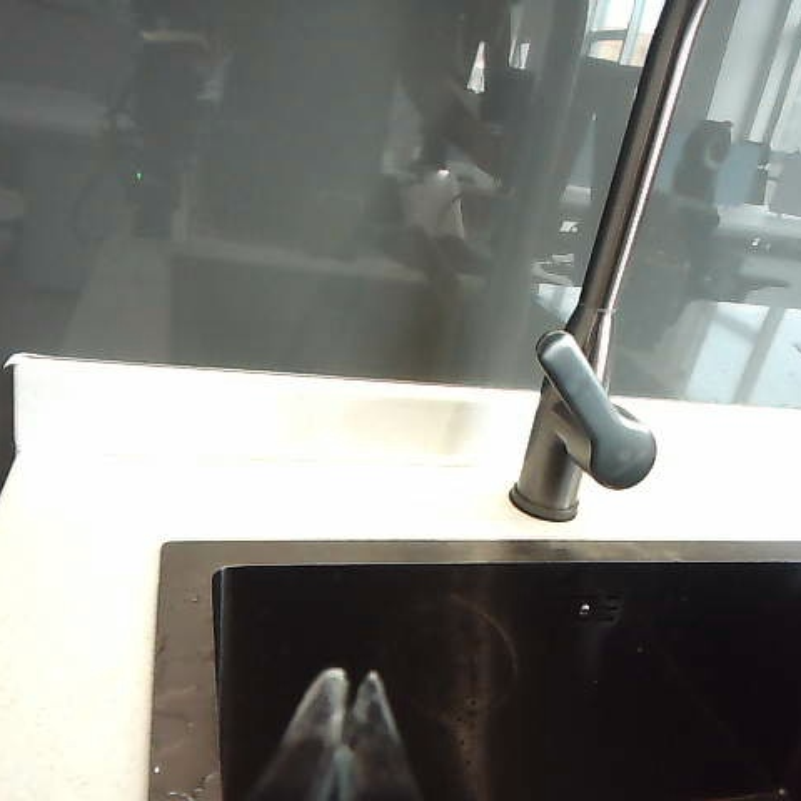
Q1. How far ahead of the fingertips is the faucet, measured along the gripper's pointing direction? I need it in centimetres. Answer in a sentence.
A1. Along the gripper's pointing direction, the faucet lies ahead of the fingertips by 30.5 cm.

Q2. Relative to my fingertips, how far to the side is the faucet? I need it in centimetres. Answer in a sentence.
A2. Laterally, the faucet lies away from the gripper tips by 9.6 cm to the right.

